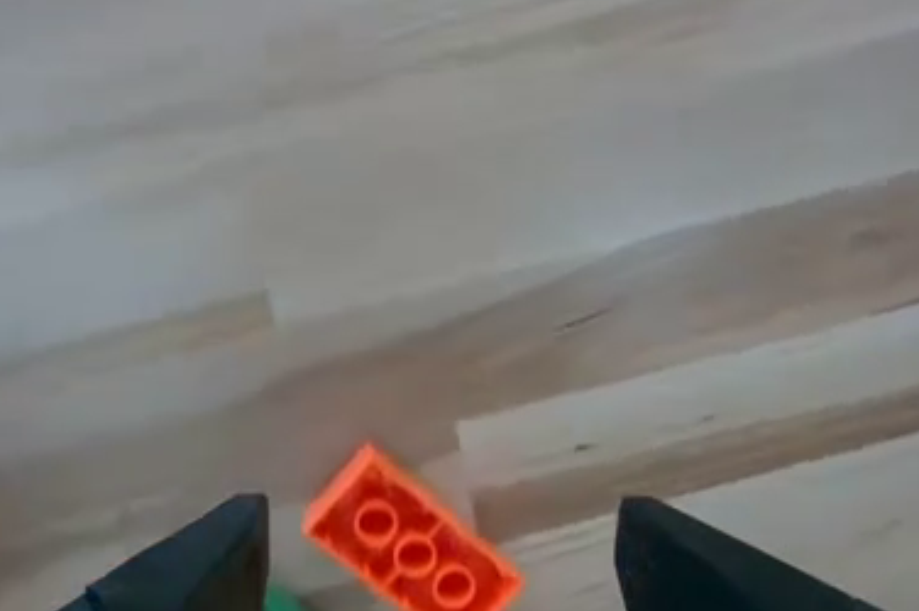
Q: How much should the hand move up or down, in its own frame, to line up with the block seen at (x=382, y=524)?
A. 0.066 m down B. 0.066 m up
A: A. 0.066 m down
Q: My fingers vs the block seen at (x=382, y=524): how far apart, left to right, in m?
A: 0.011 m left
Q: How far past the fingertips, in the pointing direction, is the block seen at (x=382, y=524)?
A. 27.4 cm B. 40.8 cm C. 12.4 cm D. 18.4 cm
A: C. 12.4 cm
